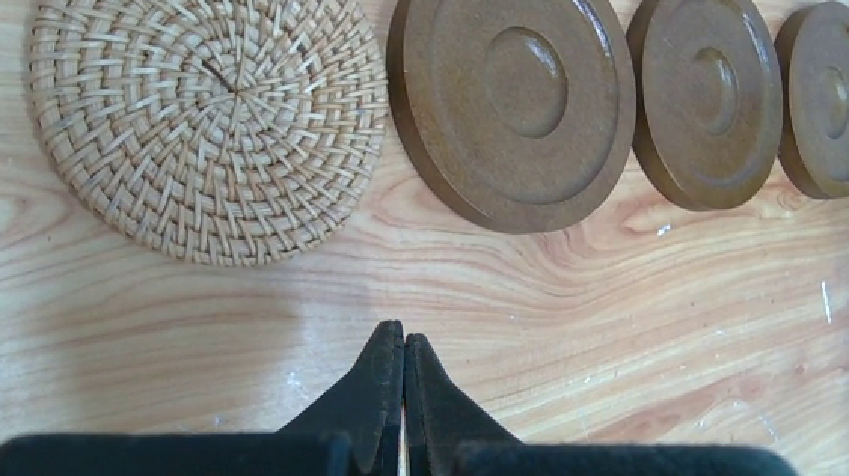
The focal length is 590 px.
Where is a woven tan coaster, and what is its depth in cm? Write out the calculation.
Pixel: (207, 64)
Opposite edges: (32, 85), (385, 85)
Apparent size = 385 - 32 = 353 px
Real size ≈ 9.7 cm
Distance = focal length · real size / apparent size = 590 · 9.7 / 353 = 16.2 cm
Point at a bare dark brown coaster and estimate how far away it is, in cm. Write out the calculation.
Pixel: (827, 53)
Opposite edges: (824, 2), (832, 197)
Apparent size = √((832 - 824)² + (197 - 2)²) = 195 px
Real size ≈ 10.7 cm
Distance = focal length · real size / apparent size = 590 · 10.7 / 195 = 32.4 cm
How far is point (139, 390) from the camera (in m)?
0.16
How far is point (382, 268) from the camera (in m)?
0.20
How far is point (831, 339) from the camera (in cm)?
34.8
